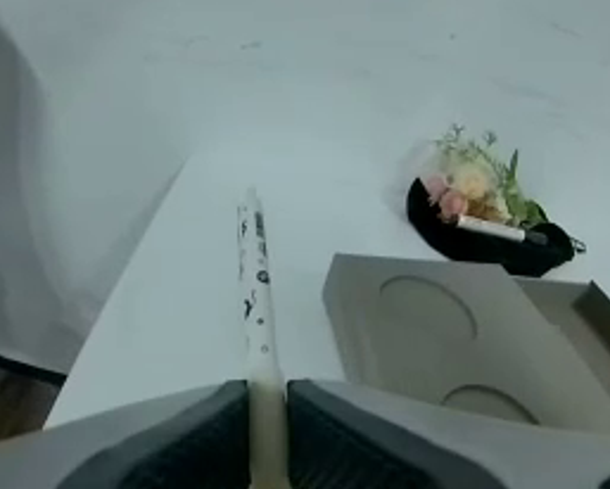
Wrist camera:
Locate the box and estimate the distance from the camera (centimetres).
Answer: (471, 343), 26 cm
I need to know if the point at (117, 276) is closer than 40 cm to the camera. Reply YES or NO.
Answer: NO
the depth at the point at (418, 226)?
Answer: 48 cm
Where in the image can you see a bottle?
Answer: Can't see any bottle
